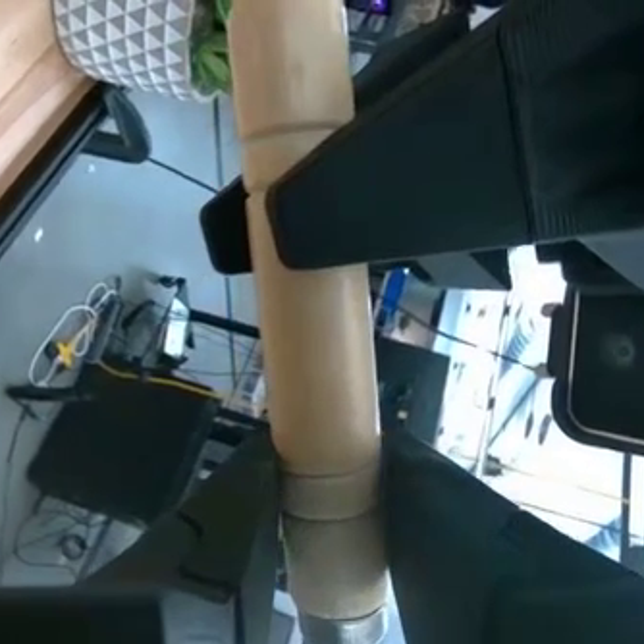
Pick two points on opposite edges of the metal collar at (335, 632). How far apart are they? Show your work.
Actual size ≈ 1.4 cm
Opposite edges: (304, 634), (386, 630)
Apparent size = √((386 − 304)² + (634 − 630)²) = 82 px
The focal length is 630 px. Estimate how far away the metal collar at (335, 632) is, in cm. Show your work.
Distance from the camera = focal length × actual size ÷ apparent size = 630 × 1.4 ÷ 82 = 10.8 cm
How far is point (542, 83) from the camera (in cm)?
8.5
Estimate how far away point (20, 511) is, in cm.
248.4
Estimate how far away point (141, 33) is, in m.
0.51
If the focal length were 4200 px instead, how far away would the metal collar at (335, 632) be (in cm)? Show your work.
Distance from the camera = focal length × actual size ÷ apparent size = 4200 × 1.4 ÷ 82 = 71.7 cm
